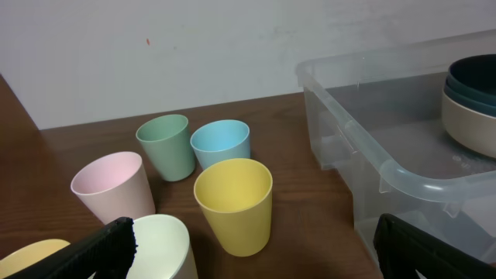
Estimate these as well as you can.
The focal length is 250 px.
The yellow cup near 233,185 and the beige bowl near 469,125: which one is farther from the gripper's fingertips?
beige bowl

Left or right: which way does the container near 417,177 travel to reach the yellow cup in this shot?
left

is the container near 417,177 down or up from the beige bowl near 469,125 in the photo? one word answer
down

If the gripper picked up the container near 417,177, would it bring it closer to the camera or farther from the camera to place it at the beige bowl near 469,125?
farther

